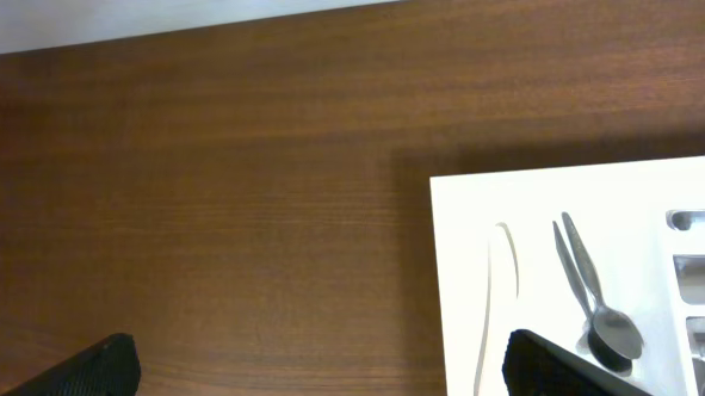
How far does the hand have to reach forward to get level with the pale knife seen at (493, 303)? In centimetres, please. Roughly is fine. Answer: 22 centimetres.
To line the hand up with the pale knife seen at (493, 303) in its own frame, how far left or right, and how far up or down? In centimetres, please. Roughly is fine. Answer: 16 centimetres to the right, then 16 centimetres down.
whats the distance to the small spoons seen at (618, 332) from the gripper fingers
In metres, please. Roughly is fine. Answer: 0.35 metres.
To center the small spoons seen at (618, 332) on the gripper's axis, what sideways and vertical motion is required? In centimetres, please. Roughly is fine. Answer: 25 centimetres to the right, then 16 centimetres down.
